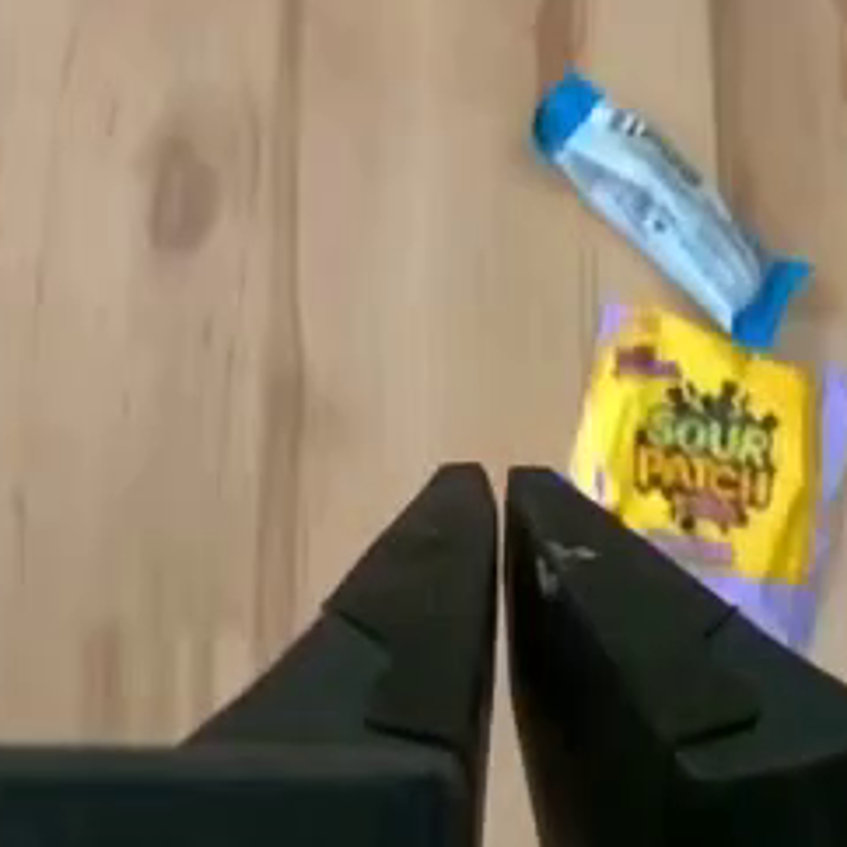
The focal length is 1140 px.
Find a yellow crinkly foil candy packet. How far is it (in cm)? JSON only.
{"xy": [694, 442], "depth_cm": 31.1}
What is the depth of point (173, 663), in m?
0.272
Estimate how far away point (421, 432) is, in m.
0.299
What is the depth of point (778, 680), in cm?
6.5
